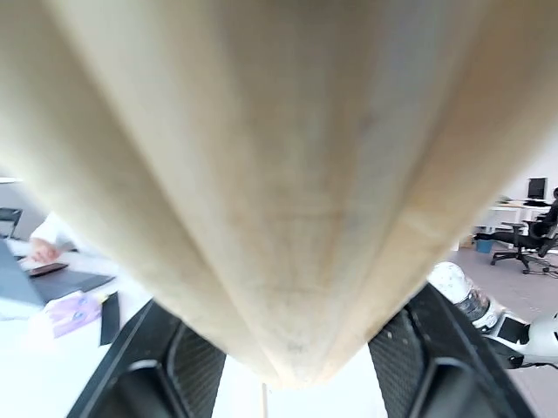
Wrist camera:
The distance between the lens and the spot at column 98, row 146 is 1.8 inches.
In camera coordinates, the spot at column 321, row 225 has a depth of 1.9 inches.
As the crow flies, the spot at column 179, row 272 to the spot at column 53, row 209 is 1.0 inches.
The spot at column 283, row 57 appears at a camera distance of 1.7 inches.
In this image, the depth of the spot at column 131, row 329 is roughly 2.4 inches.
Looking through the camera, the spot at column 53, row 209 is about 1.9 inches away.
